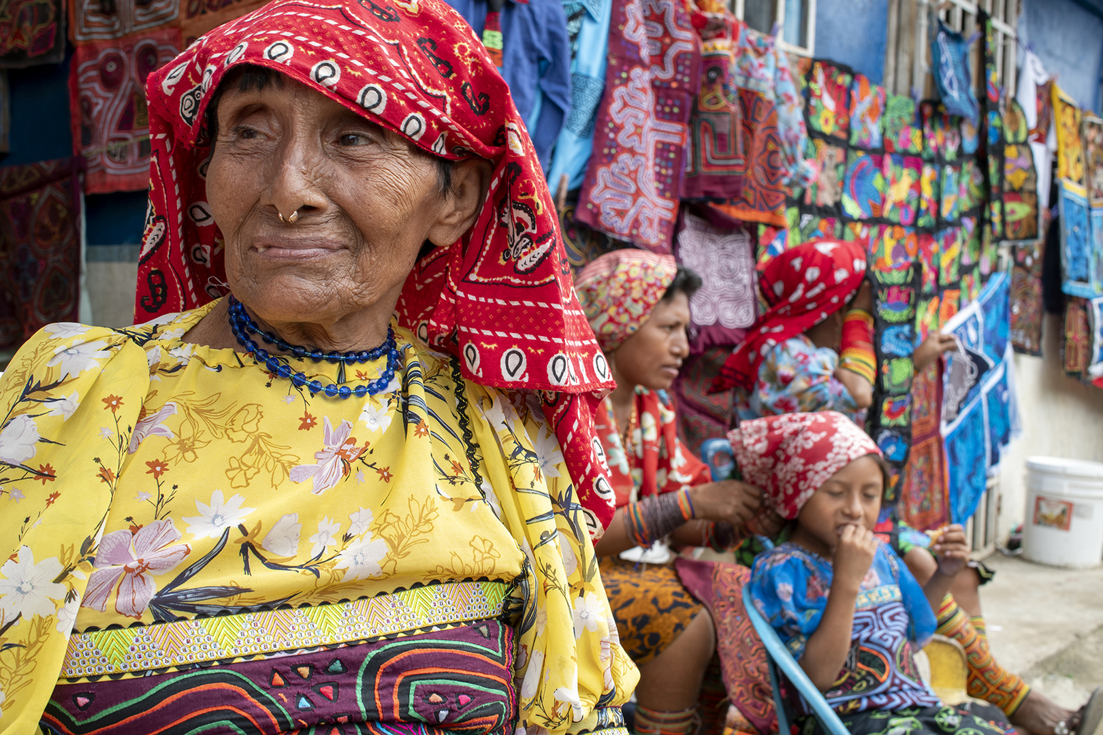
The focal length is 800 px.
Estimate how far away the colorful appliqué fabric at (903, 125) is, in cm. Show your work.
Endpoints: (902, 95), (902, 154)
True size ≈ 36.9 cm
Apparent size = 154 − 95 = 59 px
Depth = focal length × true size / apparent size = 800 × 36.9 / 59 = 500.3 cm
